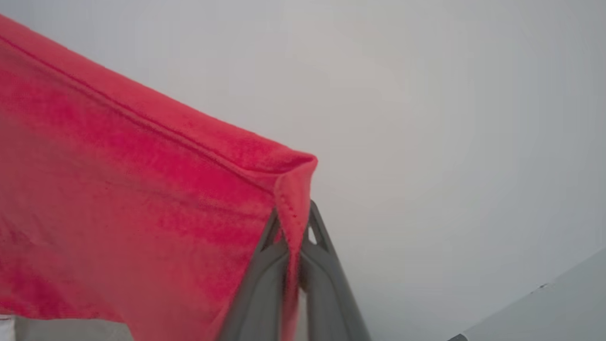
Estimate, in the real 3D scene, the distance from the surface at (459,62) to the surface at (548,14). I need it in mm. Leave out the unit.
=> 86
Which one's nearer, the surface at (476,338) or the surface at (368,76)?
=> surface at (368,76)
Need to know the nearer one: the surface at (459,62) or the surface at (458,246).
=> surface at (459,62)
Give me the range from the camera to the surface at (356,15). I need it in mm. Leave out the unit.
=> 368
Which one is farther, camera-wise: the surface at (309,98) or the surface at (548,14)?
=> surface at (309,98)
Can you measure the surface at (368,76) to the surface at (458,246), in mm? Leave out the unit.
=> 286
